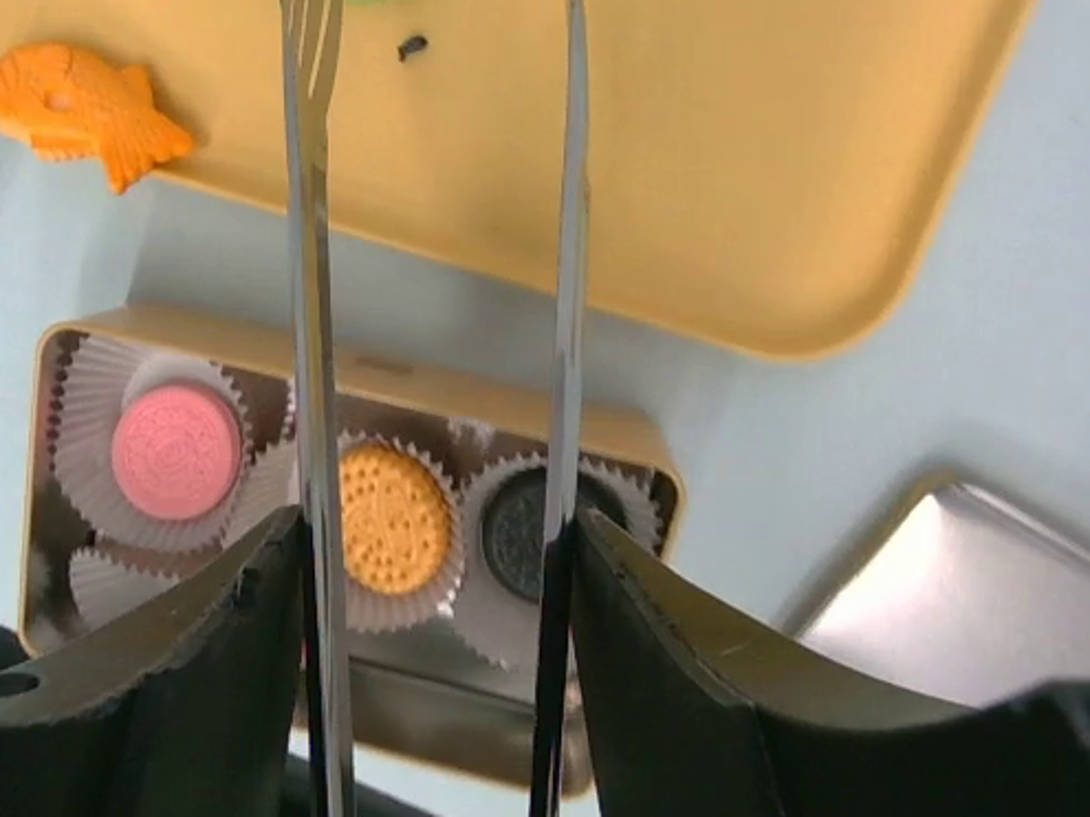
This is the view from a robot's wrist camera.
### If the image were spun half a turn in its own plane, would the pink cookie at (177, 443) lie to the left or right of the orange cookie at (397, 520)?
right

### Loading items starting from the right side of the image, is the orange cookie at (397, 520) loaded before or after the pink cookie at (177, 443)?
before

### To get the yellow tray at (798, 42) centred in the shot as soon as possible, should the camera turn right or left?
right

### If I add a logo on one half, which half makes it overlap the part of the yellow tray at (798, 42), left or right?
right

